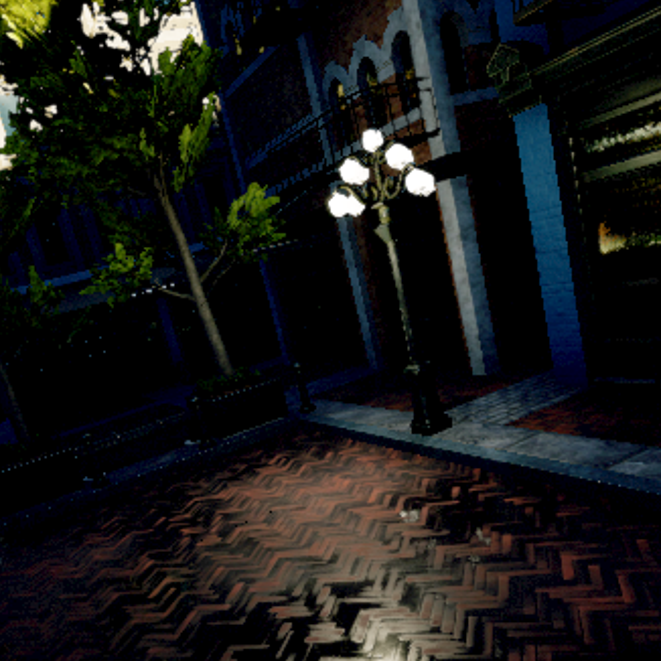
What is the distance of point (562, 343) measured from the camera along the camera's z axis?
907 cm

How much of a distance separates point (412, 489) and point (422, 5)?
7.13 metres

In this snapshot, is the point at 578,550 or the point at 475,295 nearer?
the point at 578,550

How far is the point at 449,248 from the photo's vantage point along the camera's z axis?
1090 cm

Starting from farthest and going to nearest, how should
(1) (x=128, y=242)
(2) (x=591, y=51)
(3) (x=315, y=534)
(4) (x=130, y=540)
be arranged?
(1) (x=128, y=242), (2) (x=591, y=51), (4) (x=130, y=540), (3) (x=315, y=534)

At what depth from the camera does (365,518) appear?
254 inches

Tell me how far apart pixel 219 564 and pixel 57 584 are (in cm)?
189

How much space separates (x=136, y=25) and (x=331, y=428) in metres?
6.38

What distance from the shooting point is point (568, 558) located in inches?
194

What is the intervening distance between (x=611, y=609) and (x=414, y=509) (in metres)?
2.40

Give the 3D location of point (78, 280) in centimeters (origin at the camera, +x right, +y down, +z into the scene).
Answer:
(-689, -128, 1721)

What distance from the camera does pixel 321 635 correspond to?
14.7 feet

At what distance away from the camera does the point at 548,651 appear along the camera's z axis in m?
3.90

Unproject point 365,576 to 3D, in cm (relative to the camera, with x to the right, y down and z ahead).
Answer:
(29, 207, 524)

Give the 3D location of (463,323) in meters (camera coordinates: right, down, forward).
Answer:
(2.07, -0.02, 11.02)

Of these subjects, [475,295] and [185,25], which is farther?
[185,25]

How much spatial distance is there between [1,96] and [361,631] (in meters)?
17.3

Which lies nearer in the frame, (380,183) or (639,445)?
(639,445)

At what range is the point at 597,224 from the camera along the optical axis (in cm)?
864

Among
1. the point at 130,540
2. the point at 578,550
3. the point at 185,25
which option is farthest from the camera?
the point at 185,25

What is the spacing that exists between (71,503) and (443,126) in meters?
7.85

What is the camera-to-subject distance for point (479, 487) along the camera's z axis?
6.64 meters

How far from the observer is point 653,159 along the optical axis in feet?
25.6
